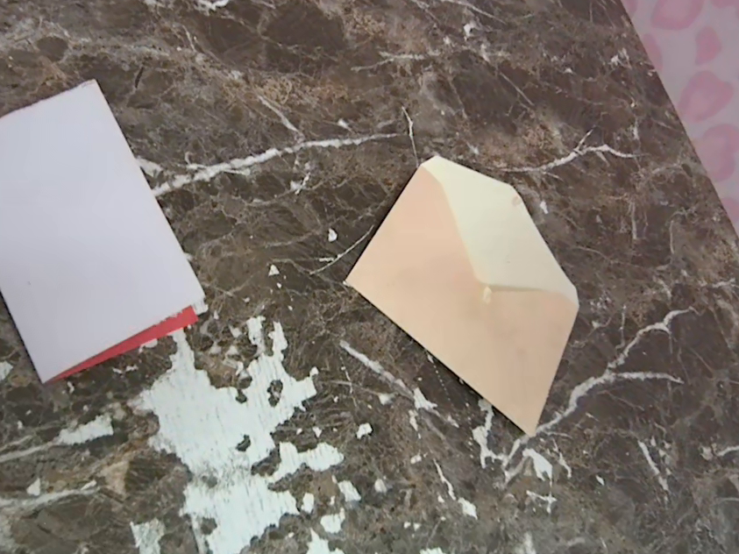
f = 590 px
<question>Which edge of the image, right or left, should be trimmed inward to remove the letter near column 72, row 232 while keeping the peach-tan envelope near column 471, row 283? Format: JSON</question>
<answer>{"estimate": "left"}</answer>
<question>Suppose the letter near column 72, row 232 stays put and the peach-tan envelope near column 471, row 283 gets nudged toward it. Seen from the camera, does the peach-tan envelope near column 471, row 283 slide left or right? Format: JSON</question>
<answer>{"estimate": "left"}</answer>
